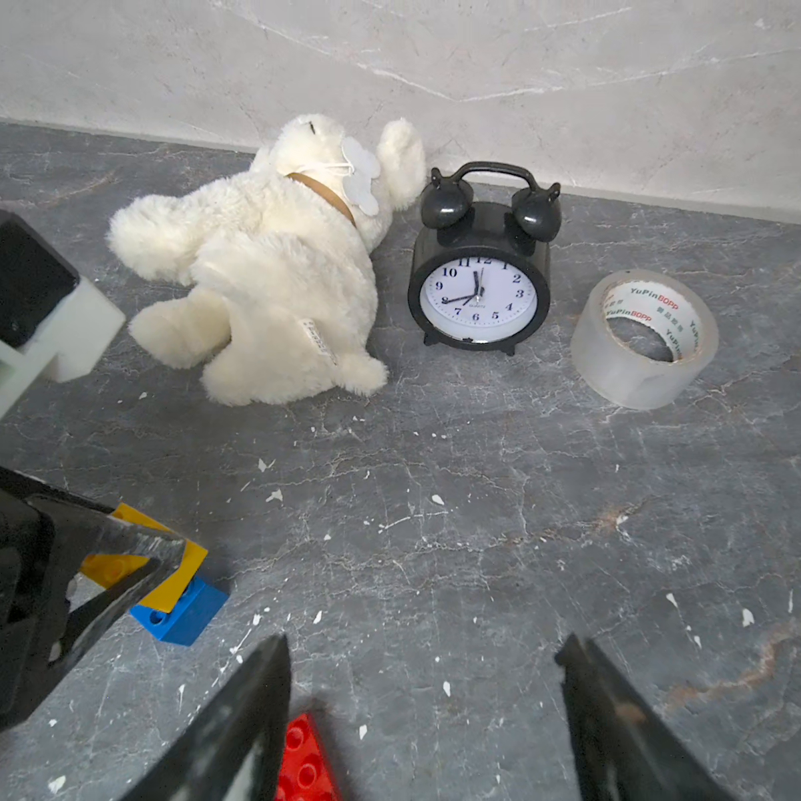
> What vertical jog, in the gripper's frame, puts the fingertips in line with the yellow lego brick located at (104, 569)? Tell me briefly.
Move 5.6 cm down.
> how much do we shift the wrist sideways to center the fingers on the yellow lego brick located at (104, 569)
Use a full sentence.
The left/right gap between the gripper fingers and the yellow lego brick located at (104, 569) measures 14.0 cm left.
